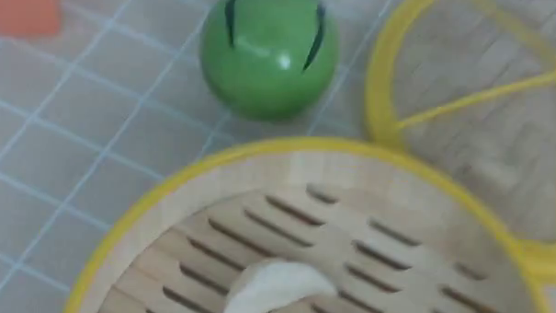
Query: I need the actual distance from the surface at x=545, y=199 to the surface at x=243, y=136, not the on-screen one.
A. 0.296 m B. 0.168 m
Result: B
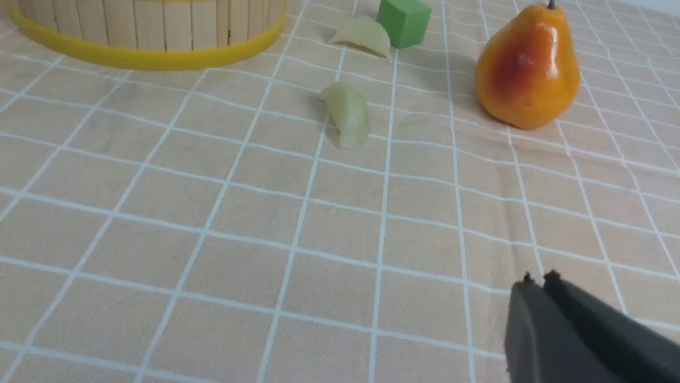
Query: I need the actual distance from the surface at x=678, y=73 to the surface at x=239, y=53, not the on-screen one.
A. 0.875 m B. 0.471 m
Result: B
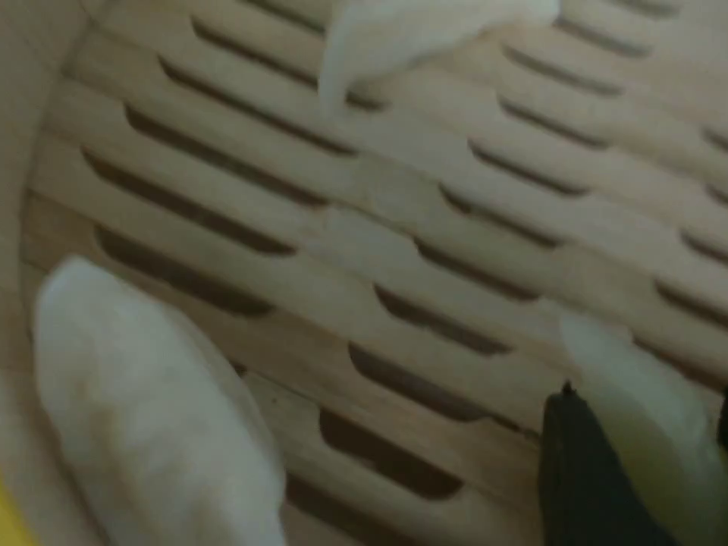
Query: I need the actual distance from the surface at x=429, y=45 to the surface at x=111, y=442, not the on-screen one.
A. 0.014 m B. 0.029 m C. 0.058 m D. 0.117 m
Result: D
